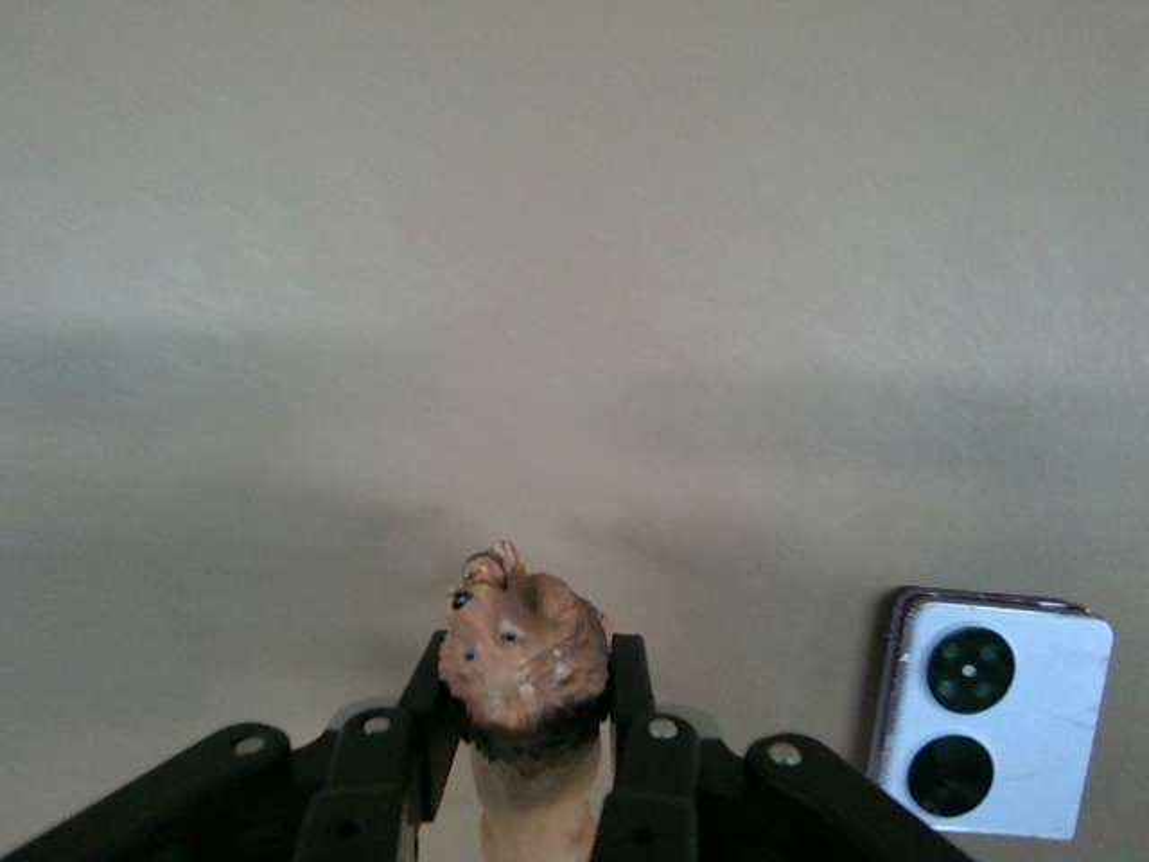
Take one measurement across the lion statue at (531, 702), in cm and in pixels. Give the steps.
Actual size: about 2.6 cm
Opposite edges: (458, 702), (596, 702)
Size in pixels = 596 - 458 = 138 px
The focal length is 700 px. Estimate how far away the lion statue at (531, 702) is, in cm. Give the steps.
Distance from the camera = focal length * actual size / size in pixels = 700 * 2.6 / 138 = 13.2 cm
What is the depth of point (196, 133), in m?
0.226
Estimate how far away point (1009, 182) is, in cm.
23.4
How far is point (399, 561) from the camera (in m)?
0.245
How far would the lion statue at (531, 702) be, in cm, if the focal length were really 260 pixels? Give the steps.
Distance from the camera = focal length * actual size / size in pixels = 260 * 2.6 / 138 = 4.9 cm
